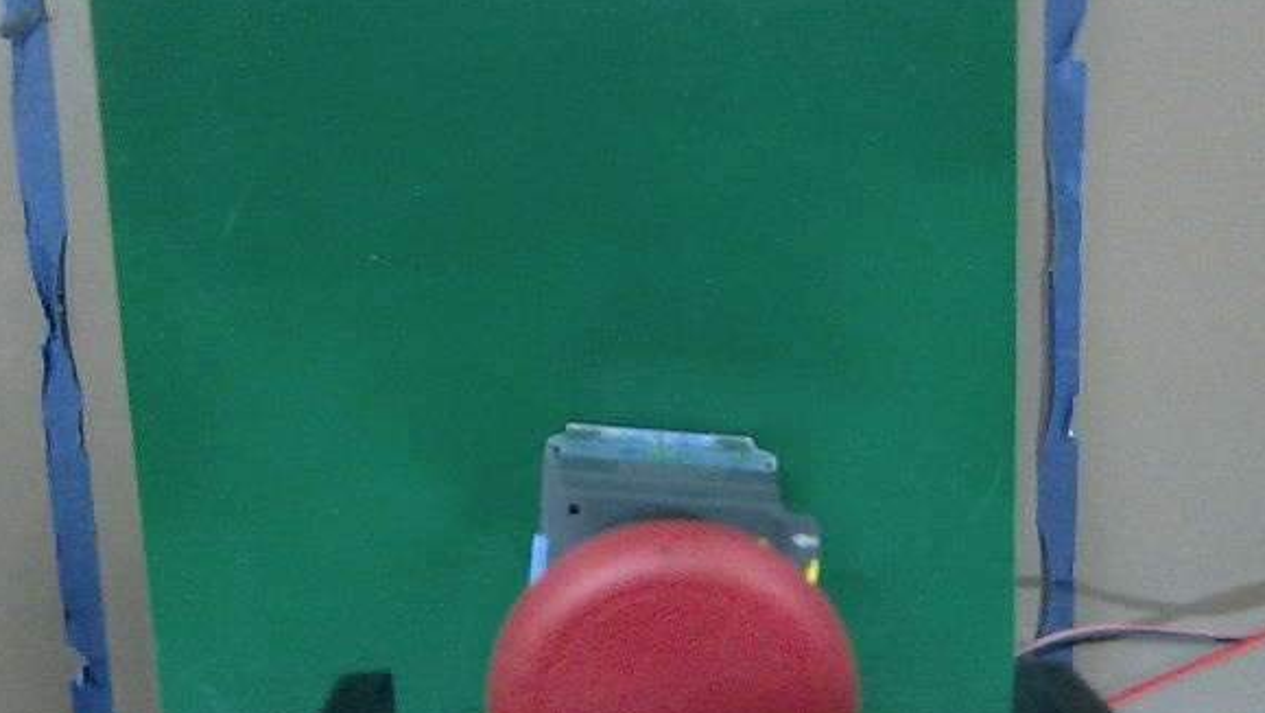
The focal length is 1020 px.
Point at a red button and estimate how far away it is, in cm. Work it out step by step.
Location: (674, 694)
Opposite edges: (490, 684), (857, 684)
Apparent size = 857 - 490 = 367 px
Real size ≈ 5.0 cm
Depth = focal length × real size / apparent size = 1020 × 5.0 / 367 = 13.9 cm
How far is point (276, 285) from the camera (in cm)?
16.6
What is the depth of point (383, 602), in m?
0.17
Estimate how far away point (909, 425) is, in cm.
17.2
